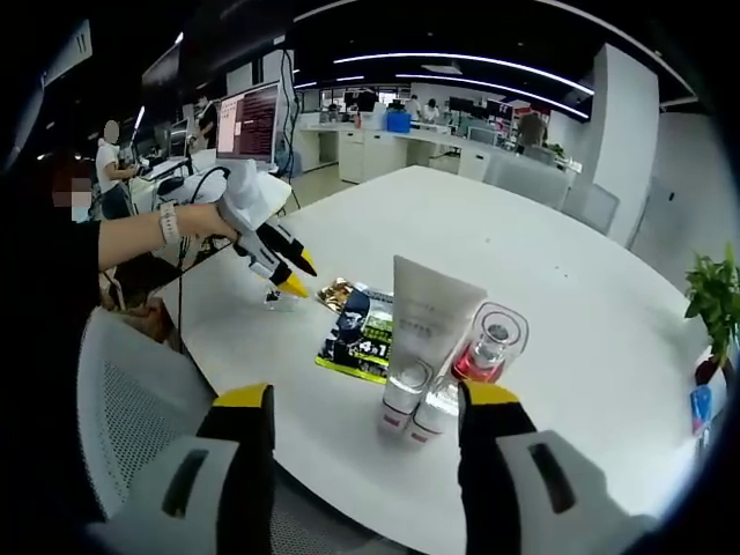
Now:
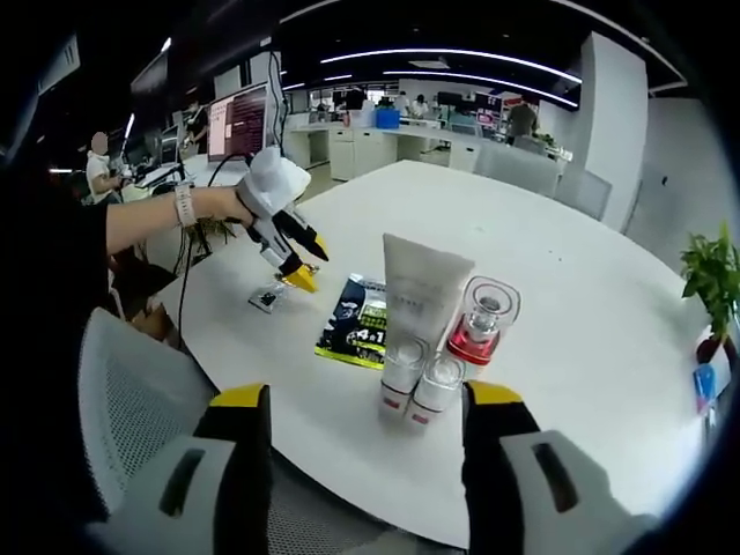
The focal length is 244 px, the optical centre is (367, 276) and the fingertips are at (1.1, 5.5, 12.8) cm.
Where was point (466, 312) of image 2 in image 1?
[473, 340]
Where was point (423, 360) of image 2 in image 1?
[427, 383]
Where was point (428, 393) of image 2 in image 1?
[429, 415]
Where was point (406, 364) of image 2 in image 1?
[409, 387]
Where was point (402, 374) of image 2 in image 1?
[404, 395]
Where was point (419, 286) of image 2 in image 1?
[427, 311]
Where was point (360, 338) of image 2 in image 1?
[362, 350]
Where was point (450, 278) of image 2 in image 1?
[460, 305]
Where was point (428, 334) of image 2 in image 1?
[433, 359]
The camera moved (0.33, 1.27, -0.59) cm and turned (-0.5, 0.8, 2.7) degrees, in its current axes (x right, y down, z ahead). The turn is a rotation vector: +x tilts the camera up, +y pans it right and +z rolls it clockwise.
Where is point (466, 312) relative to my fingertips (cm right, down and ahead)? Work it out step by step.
Same point in image 1: (473, 340)
Lens distortion: too large to triangulate
Depth ≈ 14.9 cm
Right of the camera ≈ 6.5 cm
Down from the camera ≈ 2.3 cm
Offset = (right, down, depth) - fingertips = (6.5, 2.3, 14.9) - (1.1, 5.5, 12.8) = (5.4, -3.2, 2.1) cm
Is that point where the fingertips would close? no
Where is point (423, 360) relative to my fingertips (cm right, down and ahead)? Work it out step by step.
Same point in image 1: (427, 383)
Lens distortion: too large to triangulate
Depth ≈ 15.8 cm
Right of the camera ≈ 3.9 cm
Down from the camera ≈ 5.7 cm
Offset = (right, down, depth) - fingertips = (3.9, 5.7, 15.8) - (1.1, 5.5, 12.8) = (2.8, 0.2, 3.0) cm
Is that point where the fingertips would close? no
